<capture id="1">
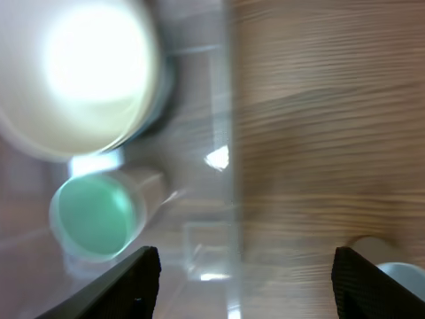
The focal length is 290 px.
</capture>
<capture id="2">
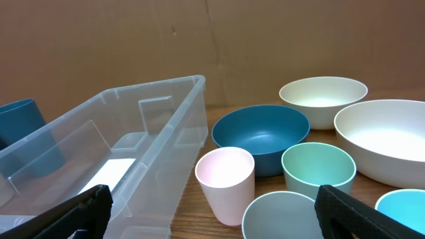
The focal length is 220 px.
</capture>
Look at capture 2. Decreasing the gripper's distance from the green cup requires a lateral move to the right.
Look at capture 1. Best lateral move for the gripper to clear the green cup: right.
